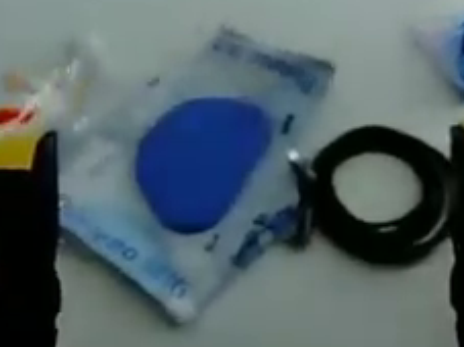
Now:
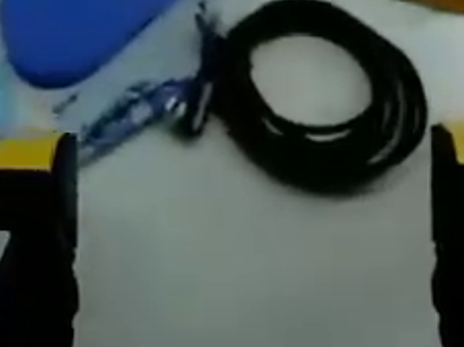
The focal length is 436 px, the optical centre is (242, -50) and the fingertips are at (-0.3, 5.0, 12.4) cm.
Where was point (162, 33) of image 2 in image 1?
[265, 176]
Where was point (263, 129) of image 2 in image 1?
[352, 230]
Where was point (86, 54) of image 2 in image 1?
[216, 202]
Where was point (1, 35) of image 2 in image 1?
[145, 201]
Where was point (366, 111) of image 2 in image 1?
[421, 203]
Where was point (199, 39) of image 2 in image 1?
[293, 175]
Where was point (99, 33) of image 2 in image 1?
[219, 185]
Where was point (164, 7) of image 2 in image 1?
[262, 155]
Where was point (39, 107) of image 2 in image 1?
[193, 248]
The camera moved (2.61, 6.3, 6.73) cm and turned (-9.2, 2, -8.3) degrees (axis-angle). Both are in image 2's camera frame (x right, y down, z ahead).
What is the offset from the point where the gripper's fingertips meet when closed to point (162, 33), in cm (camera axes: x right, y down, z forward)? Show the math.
Same point in image 1: (265, 176)
Lens distortion: large, but it has little effect on this depth
Corrected for the turn = (265, 176) rotated by (9.2, -2, 8.3) degrees = (223, 93)
Shift in x = 223 - 162 = 61 px
Pixels from centre = 223 - 242 = -19 px
Depth = (focal length * move right - pixels from centre * move ahead) / shift = (436 * 2.61 - (-19) * 6.73) / 61 = (1137.96 - (-127.87)) / 61 = 1265.83 / 61 = 20.8 cm
Right of the camera: about -3.9 cm
Down from the camera: about 4.1 cm
Offset = (right, down, depth) - fingertips = (-3.9, 4.1, 20.8) - (-0.3, 5.0, 12.4) = (-3.6, -0.9, 8.4) cm
Between the fingers? no
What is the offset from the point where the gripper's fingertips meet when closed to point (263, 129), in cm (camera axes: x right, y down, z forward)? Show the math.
Same point in image 1: (352, 230)
Lens distortion: too large to triangulate
Estimated depth: about 17.4 cm
Right of the camera: about 0.9 cm
Down from the camera: about 7.6 cm
Offset = (right, down, depth) - fingertips = (0.9, 7.6, 17.4) - (-0.3, 5.0, 12.4) = (1.2, 2.6, 5.0) cm
Between the fingers? no
